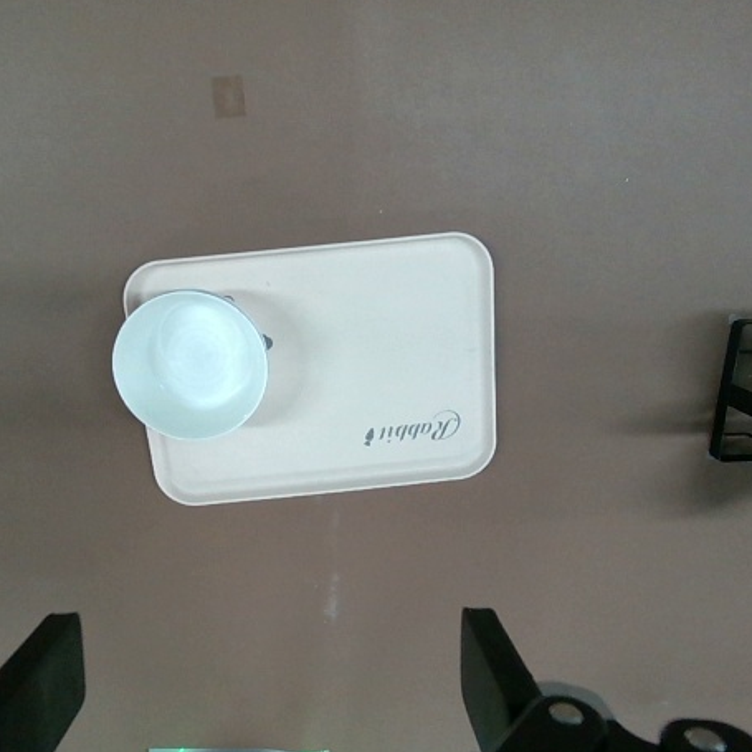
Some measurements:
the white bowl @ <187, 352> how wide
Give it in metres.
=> Approx. 0.119 m
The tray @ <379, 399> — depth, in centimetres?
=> Approx. 56.7 cm
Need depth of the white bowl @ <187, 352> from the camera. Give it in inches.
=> Approx. 21.0 in
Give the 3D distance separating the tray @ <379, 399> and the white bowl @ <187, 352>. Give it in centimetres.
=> Approx. 17.1 cm
